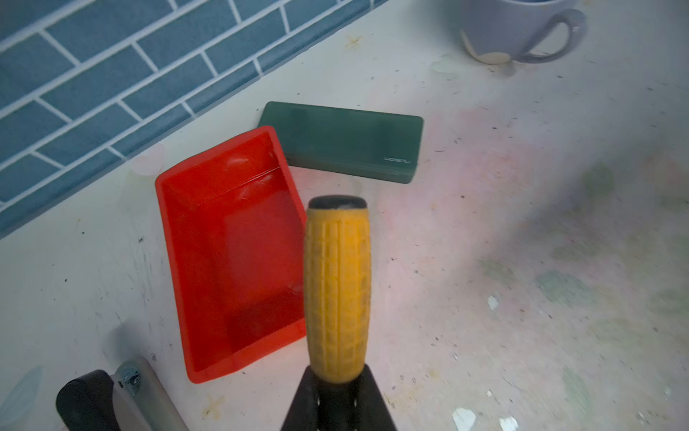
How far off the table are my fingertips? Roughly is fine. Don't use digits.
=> Six inches.
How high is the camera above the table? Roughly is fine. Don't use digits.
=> Ten inches.
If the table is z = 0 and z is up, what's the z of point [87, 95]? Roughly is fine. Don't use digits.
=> Three inches.
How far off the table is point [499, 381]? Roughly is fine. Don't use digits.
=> Zero inches.
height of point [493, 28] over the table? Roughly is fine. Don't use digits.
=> Two inches.
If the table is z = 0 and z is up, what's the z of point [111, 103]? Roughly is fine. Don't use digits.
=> Two inches.
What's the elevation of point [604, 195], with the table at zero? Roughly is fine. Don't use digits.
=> Zero inches.
